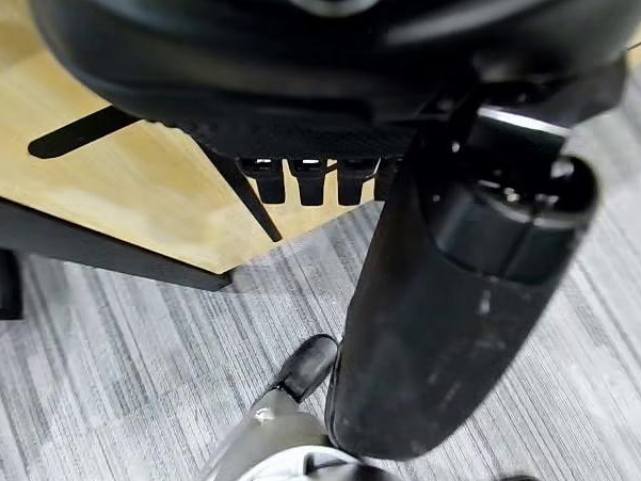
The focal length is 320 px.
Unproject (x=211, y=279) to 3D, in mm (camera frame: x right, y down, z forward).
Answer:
(-181, 65, 548)

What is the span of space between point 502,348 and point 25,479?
2.927ft

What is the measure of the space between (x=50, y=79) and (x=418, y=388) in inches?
6.47

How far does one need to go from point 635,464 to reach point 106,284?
1.022 metres

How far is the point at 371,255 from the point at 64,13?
60 mm

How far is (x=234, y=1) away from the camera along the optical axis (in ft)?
0.137

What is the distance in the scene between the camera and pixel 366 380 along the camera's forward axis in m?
0.072

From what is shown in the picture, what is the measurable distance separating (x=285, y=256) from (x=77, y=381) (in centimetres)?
45.1

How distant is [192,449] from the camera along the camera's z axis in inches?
23.01

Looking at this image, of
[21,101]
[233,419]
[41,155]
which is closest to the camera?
[21,101]

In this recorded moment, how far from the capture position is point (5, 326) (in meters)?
0.645

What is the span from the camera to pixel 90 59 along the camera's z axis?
0.164 ft

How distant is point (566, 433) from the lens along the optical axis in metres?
0.535

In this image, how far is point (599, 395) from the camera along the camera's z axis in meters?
0.545

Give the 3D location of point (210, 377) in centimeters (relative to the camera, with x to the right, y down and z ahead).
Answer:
(-20.3, 25.3, 60.5)

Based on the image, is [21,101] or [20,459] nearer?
[21,101]

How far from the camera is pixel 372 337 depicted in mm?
66

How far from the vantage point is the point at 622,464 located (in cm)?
52.0

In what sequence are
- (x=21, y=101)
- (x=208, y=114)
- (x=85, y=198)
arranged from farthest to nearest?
(x=85, y=198), (x=21, y=101), (x=208, y=114)

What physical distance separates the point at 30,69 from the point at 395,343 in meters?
0.154

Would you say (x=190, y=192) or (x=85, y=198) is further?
(x=190, y=192)

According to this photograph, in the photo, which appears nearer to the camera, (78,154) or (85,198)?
(78,154)

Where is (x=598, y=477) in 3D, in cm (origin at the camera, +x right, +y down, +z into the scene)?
(47.9, 40.8, 51.8)
